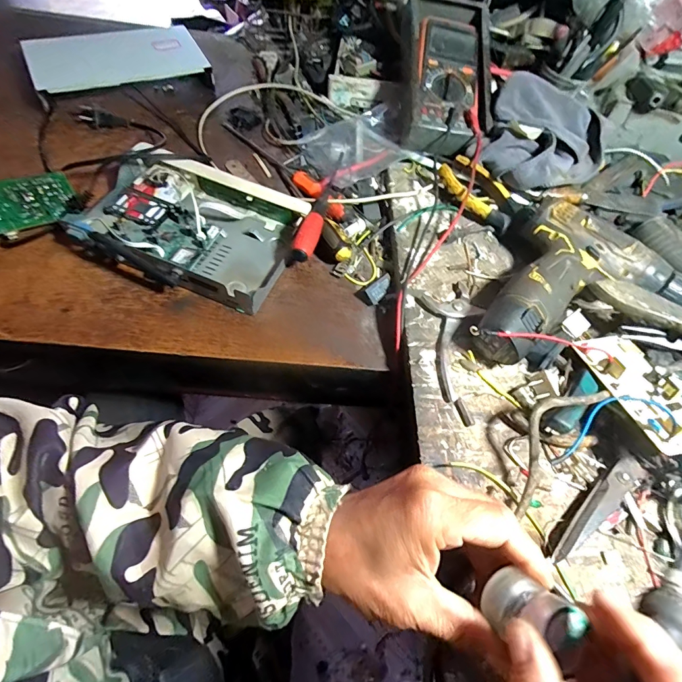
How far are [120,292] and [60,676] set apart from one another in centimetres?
30.7

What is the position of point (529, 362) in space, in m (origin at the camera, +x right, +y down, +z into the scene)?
(0.177, 0.020, 0.368)

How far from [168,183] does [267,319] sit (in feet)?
0.677

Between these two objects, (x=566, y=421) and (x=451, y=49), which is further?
(x=451, y=49)

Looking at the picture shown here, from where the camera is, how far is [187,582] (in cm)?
25.4

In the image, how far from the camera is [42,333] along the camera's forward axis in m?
0.368

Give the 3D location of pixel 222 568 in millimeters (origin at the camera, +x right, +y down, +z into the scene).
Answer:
(-76, 146, 251)

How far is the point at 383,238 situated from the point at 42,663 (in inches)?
17.63

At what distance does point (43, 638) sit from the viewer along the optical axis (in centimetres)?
22.1

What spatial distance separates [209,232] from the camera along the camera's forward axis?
0.439m

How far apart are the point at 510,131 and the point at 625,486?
382 mm

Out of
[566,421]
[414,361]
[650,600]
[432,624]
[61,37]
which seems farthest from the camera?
[61,37]

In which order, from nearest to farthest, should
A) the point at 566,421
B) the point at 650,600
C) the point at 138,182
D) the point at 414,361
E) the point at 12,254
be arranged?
the point at 650,600 → the point at 566,421 → the point at 414,361 → the point at 12,254 → the point at 138,182

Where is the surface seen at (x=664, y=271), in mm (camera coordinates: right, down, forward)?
(306, -66, 370)

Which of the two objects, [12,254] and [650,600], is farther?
[12,254]

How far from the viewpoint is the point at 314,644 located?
92.1 cm

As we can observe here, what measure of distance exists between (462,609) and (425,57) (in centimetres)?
59.6

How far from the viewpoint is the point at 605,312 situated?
0.410 m

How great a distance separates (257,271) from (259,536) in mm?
280

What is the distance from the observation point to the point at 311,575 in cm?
23.1

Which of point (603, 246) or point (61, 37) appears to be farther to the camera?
point (61, 37)

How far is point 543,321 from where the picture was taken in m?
0.336

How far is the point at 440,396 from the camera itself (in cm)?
34.5
